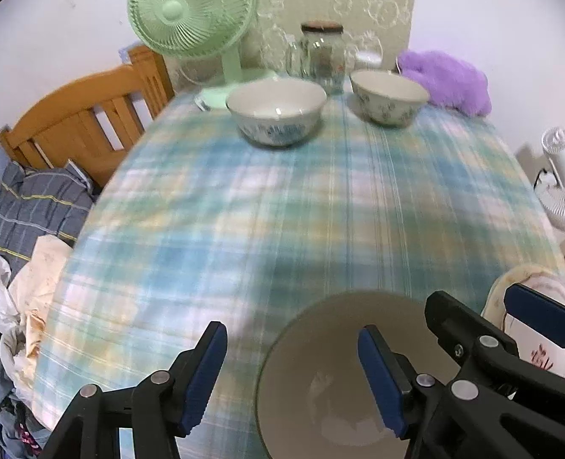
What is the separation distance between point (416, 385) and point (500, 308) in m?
0.164

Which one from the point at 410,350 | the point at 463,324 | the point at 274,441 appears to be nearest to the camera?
the point at 463,324

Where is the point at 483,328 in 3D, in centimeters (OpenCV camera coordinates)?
(7.0, 3.2, 6.6)

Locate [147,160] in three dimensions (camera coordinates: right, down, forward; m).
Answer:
(-0.206, -0.111, 0.354)

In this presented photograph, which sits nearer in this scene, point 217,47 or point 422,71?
point 217,47

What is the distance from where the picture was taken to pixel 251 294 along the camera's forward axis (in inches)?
8.72

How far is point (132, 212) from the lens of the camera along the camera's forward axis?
292 millimetres

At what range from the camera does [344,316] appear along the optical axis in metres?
0.137

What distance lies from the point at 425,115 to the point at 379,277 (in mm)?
357

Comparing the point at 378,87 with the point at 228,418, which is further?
the point at 378,87

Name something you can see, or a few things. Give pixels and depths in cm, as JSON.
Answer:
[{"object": "plain grey bowl", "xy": [331, 391], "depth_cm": 12.0}]

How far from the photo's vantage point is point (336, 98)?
1.403 ft

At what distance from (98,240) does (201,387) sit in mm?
287

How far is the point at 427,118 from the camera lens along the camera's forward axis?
15.51 inches

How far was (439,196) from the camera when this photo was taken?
0.280 metres

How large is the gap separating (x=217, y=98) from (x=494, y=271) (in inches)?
19.71

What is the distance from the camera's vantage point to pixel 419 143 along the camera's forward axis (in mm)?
343

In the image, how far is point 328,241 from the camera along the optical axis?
249mm
